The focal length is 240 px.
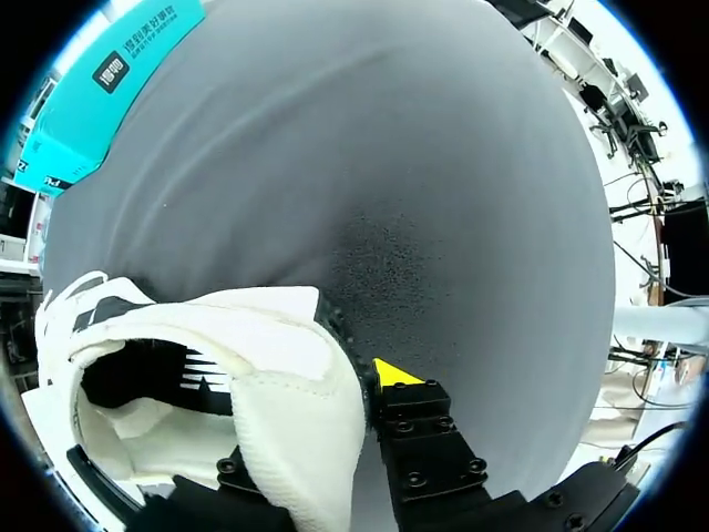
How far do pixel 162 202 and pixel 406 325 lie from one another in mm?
212

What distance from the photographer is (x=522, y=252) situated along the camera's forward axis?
0.146 m

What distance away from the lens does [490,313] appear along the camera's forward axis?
14.3cm

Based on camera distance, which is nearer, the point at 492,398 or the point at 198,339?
the point at 198,339

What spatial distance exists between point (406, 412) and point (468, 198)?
0.142 meters

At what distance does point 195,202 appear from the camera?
14.1 cm

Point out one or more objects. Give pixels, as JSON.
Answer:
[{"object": "padded collar wall", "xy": [294, 388]}]

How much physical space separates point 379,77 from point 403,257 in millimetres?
164

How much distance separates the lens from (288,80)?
150mm

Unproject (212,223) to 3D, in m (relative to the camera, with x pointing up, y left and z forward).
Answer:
(0.034, 0.099, 0.141)

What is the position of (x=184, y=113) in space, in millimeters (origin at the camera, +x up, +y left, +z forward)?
(158, 167, 146)

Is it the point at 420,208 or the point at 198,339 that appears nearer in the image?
the point at 198,339

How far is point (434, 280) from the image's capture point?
5.63 inches

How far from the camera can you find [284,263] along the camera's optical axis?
0.463 ft

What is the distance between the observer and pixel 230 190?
0.468ft

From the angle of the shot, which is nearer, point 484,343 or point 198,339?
point 198,339

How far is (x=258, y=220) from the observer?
14.2cm

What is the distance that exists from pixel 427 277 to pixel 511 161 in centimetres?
13.4
